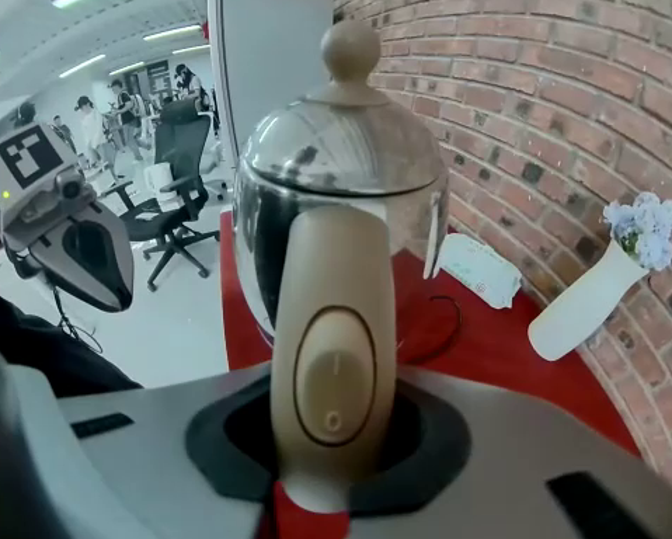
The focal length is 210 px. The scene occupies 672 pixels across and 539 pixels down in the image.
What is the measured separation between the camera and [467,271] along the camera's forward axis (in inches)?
15.77

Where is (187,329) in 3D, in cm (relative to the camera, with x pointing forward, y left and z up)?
(104.8, 84.9, -35.8)

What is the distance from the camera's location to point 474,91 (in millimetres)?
355

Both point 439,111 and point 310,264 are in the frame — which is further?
point 439,111

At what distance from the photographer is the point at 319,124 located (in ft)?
0.237

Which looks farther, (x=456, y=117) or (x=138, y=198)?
(x=138, y=198)

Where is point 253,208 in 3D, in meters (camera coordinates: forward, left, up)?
(0.088, 0.037, 0.027)

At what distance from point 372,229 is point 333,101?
0.059 m

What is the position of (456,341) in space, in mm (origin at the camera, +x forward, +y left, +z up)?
(334, -208, -127)

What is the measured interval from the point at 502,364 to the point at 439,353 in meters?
0.125

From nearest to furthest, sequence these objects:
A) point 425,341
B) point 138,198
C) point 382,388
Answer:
1. point 382,388
2. point 425,341
3. point 138,198

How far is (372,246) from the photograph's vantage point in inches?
2.78

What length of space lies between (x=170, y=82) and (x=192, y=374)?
181.53 inches

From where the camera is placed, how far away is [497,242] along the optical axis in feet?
1.490

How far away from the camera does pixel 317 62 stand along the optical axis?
2.416 ft

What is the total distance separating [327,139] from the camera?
0.072 meters

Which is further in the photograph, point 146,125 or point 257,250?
point 146,125

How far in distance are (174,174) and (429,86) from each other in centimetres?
156.8

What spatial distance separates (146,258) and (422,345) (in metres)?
1.952

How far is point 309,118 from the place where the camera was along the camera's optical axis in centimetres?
7.3

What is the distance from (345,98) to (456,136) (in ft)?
1.866

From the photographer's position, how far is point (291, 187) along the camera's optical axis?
7.6 cm

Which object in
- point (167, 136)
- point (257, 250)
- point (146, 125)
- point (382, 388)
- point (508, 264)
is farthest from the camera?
point (146, 125)
